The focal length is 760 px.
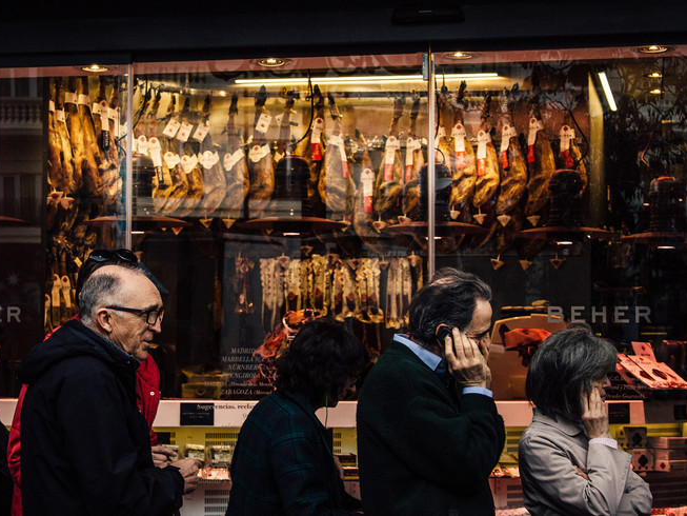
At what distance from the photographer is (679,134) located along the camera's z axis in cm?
603

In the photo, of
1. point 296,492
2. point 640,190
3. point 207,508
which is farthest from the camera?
point 640,190

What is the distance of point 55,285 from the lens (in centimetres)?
571

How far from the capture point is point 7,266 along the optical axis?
584 centimetres

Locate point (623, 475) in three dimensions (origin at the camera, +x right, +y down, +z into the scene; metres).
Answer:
(1.01, 0.79, 2.80)

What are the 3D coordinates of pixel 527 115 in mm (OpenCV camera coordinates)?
(1448, -1122, 6059)

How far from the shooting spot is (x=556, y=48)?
4630 mm

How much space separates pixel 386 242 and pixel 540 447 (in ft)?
11.0

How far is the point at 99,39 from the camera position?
4.70m

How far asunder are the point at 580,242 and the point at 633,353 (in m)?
0.95

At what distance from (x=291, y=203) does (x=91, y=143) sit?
62.7 inches

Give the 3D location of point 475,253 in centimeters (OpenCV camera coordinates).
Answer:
(102, -4, 597)

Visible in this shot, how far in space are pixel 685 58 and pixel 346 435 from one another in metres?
3.50

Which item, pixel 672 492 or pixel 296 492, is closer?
pixel 296 492

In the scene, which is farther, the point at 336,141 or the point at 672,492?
the point at 336,141

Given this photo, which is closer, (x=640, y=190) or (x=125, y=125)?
(x=125, y=125)

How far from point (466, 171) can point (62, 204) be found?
310 cm

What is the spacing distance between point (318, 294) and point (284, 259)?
40 cm

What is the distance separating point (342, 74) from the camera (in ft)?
18.9

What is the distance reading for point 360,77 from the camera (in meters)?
5.82

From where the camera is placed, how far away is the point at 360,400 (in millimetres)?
2683

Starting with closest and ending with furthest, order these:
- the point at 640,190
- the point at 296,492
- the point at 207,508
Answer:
the point at 296,492 < the point at 207,508 < the point at 640,190

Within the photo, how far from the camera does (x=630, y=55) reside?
16.4 ft
